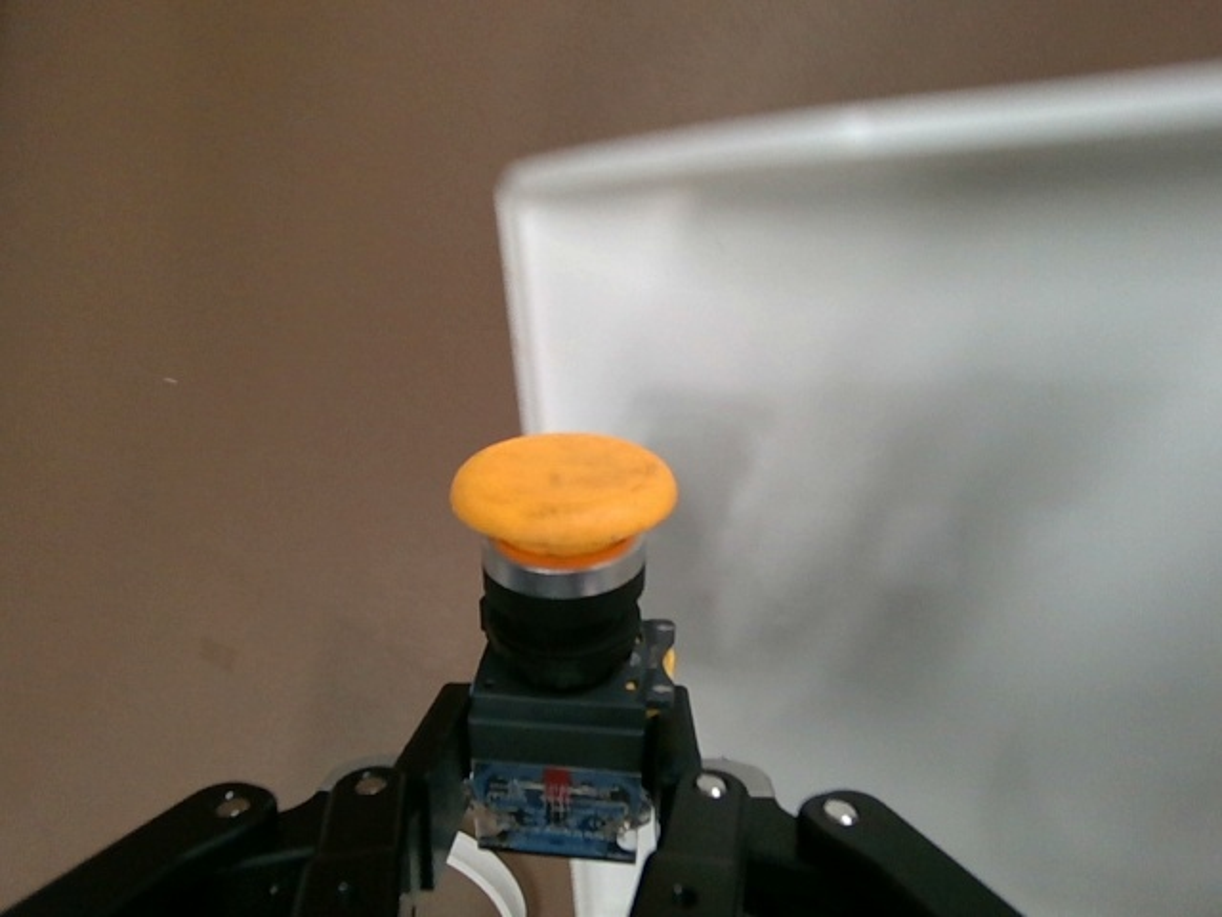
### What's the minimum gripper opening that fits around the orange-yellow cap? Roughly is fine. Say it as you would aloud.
Four centimetres

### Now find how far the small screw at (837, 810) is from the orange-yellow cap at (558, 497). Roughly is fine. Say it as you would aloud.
Six centimetres

